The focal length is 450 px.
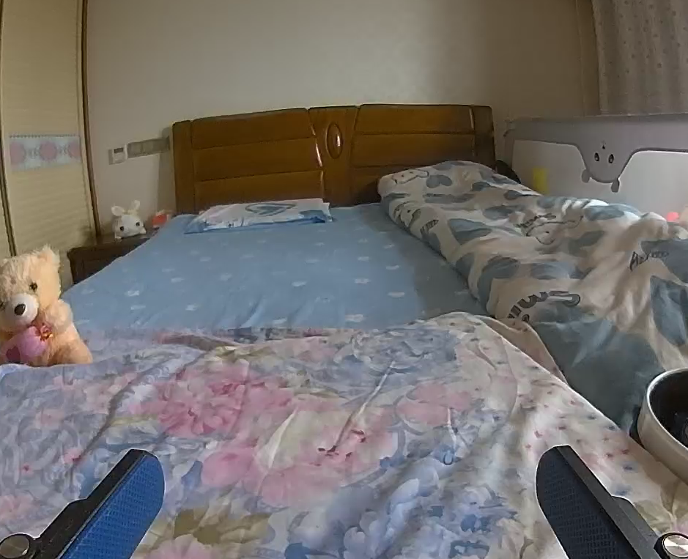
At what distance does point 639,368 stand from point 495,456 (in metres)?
0.253

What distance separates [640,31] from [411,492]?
2.591 metres

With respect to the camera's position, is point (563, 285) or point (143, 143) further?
point (143, 143)

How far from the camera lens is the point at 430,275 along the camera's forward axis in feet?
3.679

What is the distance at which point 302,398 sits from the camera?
42.7 cm

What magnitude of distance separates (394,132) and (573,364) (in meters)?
2.111

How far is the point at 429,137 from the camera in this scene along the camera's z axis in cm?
239.0

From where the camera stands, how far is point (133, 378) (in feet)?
1.596

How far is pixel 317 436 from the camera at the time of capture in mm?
362

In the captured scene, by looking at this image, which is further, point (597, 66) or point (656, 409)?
point (597, 66)

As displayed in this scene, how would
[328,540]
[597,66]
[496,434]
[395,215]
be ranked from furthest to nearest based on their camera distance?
[597,66] → [395,215] → [496,434] → [328,540]

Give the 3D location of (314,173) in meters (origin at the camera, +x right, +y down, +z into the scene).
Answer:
(-0.158, -0.576, 2.407)

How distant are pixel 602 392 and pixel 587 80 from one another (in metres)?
2.647

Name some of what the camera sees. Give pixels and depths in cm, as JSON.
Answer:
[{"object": "teddy bear", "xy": [28, 309], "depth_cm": 53.4}, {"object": "bed", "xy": [259, 280], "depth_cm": 116.7}, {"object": "pink floral quilt", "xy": [333, 500], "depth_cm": 28.4}]

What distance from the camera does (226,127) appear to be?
2.339 metres

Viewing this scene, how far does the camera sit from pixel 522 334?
537 mm

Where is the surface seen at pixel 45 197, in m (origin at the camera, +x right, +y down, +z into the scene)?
(-1.540, -0.460, 1.953)

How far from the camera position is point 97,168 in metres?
2.397
